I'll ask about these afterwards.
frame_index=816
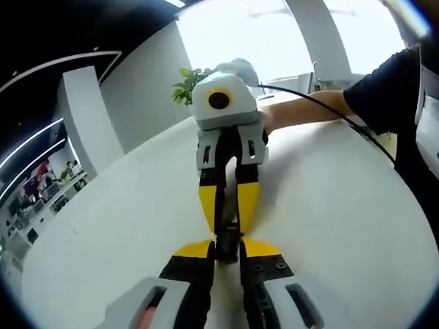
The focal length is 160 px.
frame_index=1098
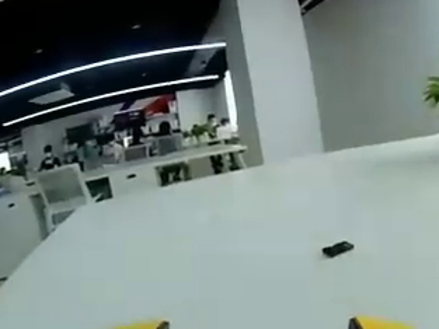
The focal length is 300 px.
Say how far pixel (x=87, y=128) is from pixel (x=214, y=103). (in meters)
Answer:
2.30
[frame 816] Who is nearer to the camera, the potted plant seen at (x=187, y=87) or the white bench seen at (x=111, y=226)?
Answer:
white bench
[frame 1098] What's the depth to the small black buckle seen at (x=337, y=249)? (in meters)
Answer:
0.33
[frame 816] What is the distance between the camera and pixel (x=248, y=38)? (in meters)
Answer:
1.70
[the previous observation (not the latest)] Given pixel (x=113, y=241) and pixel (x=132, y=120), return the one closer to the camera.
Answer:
pixel (x=113, y=241)
